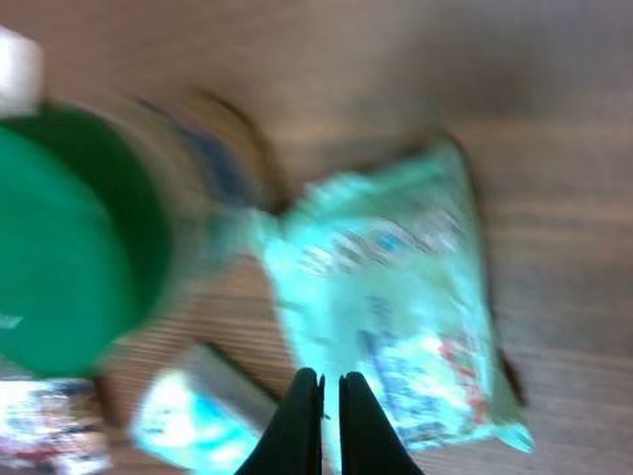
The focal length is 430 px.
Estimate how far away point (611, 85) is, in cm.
12.5
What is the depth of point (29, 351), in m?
0.106
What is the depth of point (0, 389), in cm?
20.9
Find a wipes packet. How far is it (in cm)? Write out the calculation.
Location: (369, 252)
Opposite edges: (351, 173), (424, 448)
Size in the image = sqrt((424 - 351)^2 + (448 - 173)^2) = 285 px
Real size: about 9.7 cm
Distance from the camera = focal length * real size / size in the image = 430 * 9.7 / 285 = 14.6 cm
